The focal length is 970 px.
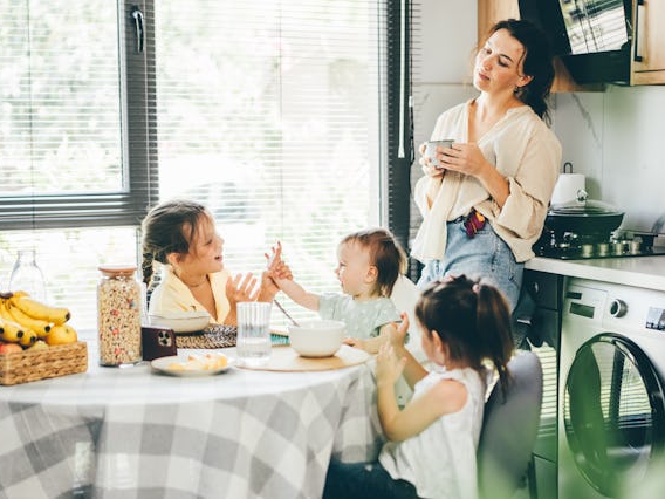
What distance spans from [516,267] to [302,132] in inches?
41.4

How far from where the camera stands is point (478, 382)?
83.4 inches

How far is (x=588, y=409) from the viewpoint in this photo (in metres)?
2.99

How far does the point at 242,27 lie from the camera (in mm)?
3620

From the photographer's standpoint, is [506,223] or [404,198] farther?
[404,198]

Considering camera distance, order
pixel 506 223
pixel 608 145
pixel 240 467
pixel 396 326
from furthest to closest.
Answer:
pixel 608 145 → pixel 506 223 → pixel 396 326 → pixel 240 467

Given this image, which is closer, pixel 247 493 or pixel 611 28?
pixel 247 493

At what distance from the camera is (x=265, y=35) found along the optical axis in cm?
365

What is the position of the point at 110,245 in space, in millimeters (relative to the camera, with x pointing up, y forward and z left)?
(15, 3496, 796)

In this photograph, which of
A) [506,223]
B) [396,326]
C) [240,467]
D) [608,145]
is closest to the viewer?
[240,467]

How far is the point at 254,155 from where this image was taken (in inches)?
145

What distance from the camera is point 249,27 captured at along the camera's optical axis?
3.63 meters

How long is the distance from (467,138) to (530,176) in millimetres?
294

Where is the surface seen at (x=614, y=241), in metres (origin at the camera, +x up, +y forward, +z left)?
(0.03, 3.19, -0.93)

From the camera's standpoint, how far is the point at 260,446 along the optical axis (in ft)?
6.00

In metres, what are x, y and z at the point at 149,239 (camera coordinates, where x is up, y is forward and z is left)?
(0.03, 2.87, 0.54)

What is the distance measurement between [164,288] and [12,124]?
1.01m

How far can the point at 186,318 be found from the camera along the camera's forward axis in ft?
7.90

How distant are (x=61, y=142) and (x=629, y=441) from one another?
6.95 ft

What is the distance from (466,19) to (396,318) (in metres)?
1.71

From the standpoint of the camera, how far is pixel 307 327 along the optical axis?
2206 mm

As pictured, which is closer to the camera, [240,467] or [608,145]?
[240,467]

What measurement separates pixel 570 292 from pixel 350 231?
1.05m
